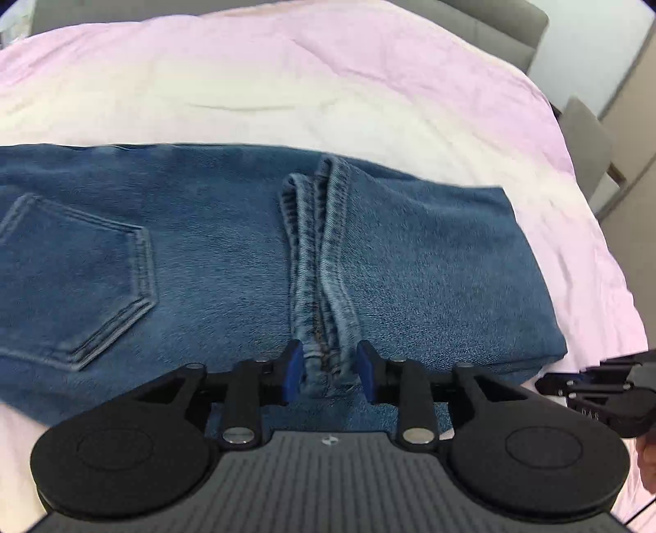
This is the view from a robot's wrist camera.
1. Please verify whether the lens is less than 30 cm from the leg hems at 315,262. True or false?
True
